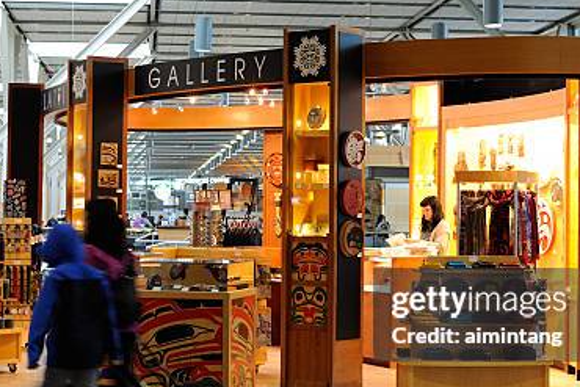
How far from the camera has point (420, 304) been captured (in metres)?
8.48

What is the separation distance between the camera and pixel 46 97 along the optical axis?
16.3 meters

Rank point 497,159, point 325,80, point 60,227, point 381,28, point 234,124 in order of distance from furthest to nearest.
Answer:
point 381,28 > point 234,124 > point 497,159 > point 325,80 > point 60,227

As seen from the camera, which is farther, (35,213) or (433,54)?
(35,213)

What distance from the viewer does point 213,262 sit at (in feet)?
27.8

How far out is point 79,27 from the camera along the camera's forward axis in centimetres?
2513

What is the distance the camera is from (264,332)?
10338 mm

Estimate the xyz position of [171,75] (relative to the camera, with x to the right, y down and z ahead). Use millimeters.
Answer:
(-1124, -1116, 11676)

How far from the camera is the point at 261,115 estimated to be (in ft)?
53.1

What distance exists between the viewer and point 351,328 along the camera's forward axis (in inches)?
379

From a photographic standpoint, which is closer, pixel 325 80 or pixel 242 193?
pixel 325 80

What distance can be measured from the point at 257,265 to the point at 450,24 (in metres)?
15.3

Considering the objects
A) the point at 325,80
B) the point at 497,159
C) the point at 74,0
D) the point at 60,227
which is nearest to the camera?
the point at 60,227

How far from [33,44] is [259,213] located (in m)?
8.83

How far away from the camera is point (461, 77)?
9773 mm

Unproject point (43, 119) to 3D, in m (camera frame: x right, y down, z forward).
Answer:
(-3.39, -1.01, 16.90)

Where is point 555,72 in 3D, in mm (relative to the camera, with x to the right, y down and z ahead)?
(2112, -959, 9783)

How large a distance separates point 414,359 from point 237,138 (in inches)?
1262

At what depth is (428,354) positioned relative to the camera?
8458mm

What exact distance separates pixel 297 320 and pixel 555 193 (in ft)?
9.97

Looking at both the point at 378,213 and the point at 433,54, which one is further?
the point at 378,213

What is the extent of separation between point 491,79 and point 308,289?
2.25 meters

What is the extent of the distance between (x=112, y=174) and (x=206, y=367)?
18.8 ft
